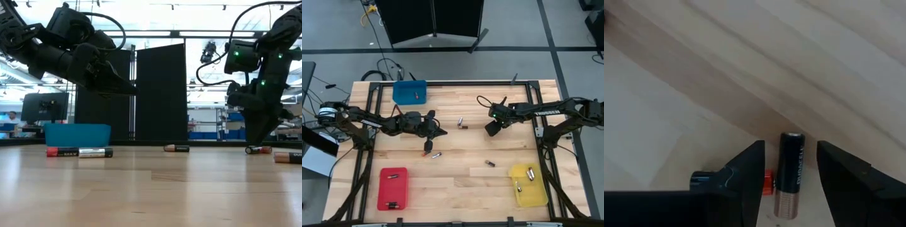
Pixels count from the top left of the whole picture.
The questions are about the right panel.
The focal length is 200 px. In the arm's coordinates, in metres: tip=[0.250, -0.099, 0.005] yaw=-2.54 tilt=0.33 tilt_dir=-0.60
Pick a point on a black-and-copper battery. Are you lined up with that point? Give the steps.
Black-and-copper battery: pixel (790, 170)
Where the gripper would land: (790, 147)
Error right in the picture ~ 0.000 m
Error up in the picture ~ -0.012 m
Picture right, in the arm's axes = (cos(yaw), sin(yaw)) = (cos(-2.54), sin(-2.54)) = (-0.824, -0.566)
Picture up, in the arm's axes = (-sin(yaw), cos(yaw)) = (0.566, -0.824)
Move = error right * picture right + error up * picture up = 0.000 * (-0.824, -0.566) + (-0.012) * (0.566, -0.824) = (-0.007, 0.010) m
Goal = tip + move = (0.250, -0.099) + (-0.007, 0.010) = (0.243, -0.089) m
Distance to move = sqrt((-0.007)**2 + 0.010**2) = 0.012 m
Lined up (within 0.02 m)? 0.012 < 0.02, so yes
